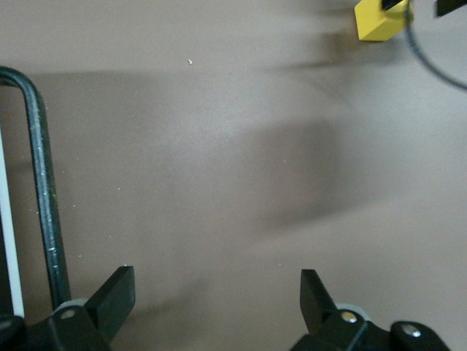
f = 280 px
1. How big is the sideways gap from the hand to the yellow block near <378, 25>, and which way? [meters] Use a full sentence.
With respect to the gripper tips, the lateral displacement of the yellow block near <378, 25> is 0.194 meters to the right.
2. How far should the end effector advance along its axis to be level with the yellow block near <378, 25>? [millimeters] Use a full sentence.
Only counting the approach direction, the yellow block near <378, 25> is forward of the fingertip plane by 221 millimeters.
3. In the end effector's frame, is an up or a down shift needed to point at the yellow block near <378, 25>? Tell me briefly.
It's up in the gripper's frame.
